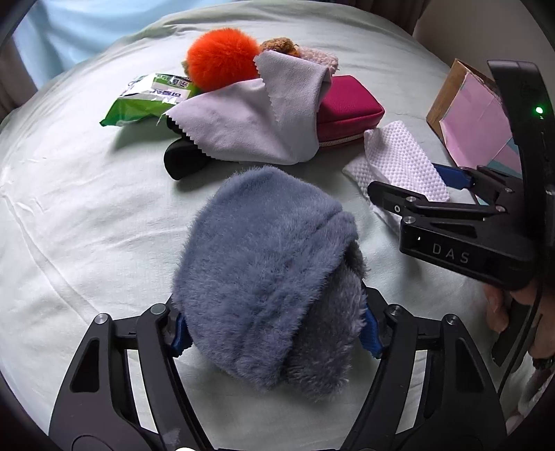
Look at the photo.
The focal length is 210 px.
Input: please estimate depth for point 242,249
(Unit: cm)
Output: 7.0 centimeters
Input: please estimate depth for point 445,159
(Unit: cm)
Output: 17.6 centimeters
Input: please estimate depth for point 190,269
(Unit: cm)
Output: 7.4 centimeters
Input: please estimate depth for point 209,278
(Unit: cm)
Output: 6.9 centimeters
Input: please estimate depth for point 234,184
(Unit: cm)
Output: 8.3 centimeters
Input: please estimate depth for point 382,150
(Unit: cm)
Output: 15.2 centimeters
